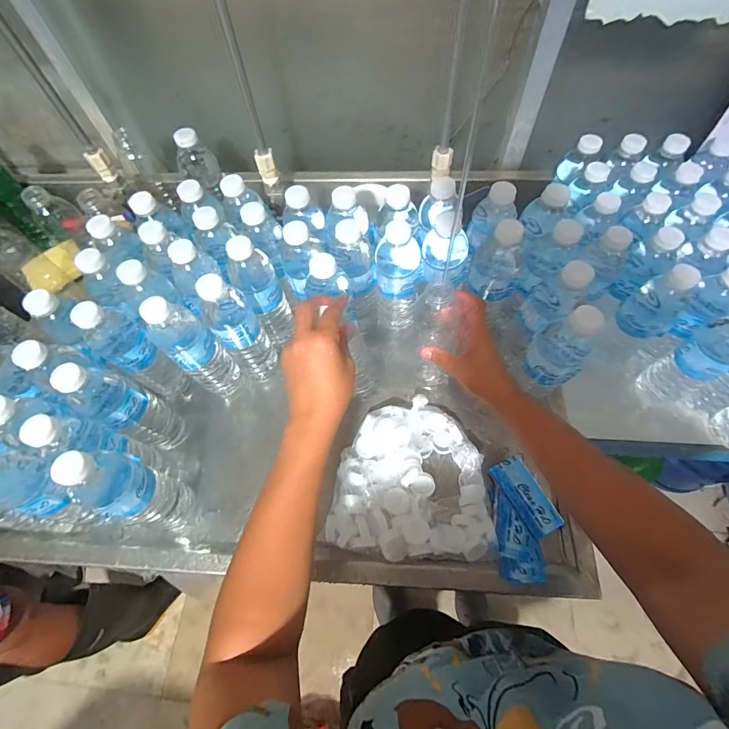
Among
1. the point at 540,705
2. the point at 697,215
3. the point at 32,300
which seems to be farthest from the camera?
the point at 697,215

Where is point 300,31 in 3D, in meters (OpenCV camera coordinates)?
(-0.094, -0.492, 0.584)

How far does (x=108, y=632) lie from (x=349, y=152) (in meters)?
1.248

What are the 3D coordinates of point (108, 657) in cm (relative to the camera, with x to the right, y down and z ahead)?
(-74.8, 85.6, 115.5)

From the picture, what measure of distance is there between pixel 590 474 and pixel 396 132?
615 millimetres

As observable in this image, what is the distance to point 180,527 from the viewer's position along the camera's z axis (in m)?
0.530

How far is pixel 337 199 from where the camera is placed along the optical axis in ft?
1.685

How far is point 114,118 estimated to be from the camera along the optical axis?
2.232ft

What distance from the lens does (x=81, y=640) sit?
0.913m

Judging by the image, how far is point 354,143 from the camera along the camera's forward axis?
2.320ft

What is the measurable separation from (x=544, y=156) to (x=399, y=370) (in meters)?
0.424

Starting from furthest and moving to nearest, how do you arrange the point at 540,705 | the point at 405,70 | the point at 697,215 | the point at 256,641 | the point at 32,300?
the point at 405,70, the point at 697,215, the point at 32,300, the point at 256,641, the point at 540,705

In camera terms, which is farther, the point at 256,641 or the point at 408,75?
the point at 408,75

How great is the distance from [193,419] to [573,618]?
122.8 cm

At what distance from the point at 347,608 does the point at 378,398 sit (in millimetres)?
933

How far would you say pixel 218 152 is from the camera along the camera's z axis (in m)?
0.726

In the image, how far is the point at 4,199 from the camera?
2.209ft

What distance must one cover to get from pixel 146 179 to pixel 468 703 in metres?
0.809

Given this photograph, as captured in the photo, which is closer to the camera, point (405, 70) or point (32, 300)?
point (32, 300)

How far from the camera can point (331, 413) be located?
37.6 centimetres

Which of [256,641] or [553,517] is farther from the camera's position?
[553,517]

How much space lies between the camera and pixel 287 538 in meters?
0.356

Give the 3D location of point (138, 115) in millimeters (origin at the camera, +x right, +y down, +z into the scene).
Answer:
(-395, -434, 690)
